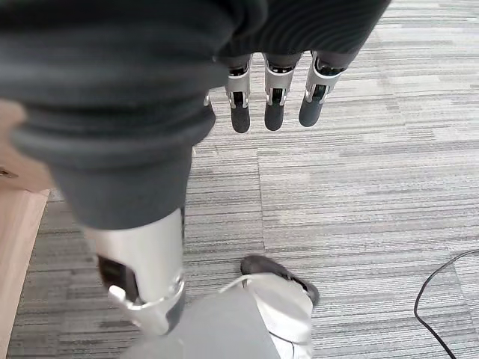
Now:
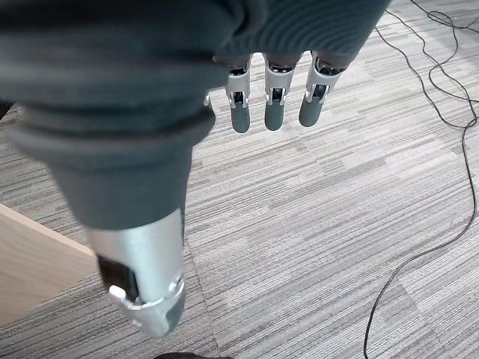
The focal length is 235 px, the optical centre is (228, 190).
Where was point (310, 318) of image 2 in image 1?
[350, 258]
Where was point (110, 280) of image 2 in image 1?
on the gripper
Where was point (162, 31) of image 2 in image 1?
on the gripper
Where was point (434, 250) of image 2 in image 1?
out of view
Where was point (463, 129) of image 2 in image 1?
out of view
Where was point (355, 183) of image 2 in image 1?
[439, 157]
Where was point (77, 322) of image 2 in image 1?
hidden
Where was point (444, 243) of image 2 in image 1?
out of view
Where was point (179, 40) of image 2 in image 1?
on the gripper
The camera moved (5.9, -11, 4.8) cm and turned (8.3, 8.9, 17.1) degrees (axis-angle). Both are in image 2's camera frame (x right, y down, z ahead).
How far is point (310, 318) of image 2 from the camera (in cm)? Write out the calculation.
Same point in image 1: (350, 258)
Lens distortion: small
Without the rotation = (350, 258) rotated by (-8.3, -8.9, -17.1) degrees = (330, 257)
Disparity in y = 257 - 318 = -61 px
Pixels from centre = 257 - 190 = 67 px
Depth = (focal length * move down - pixels from centre * move ahead) / disparity = (235 * (-11) - 67 * 4.8) / (-61) = (-2585 - 321.6) / (-61) = -2906.6 / (-61) = 47.6 cm
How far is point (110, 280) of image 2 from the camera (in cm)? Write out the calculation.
Same point in image 1: it moves with the camera, so can't triangulate
Depth by eye ≈ 6.9 cm
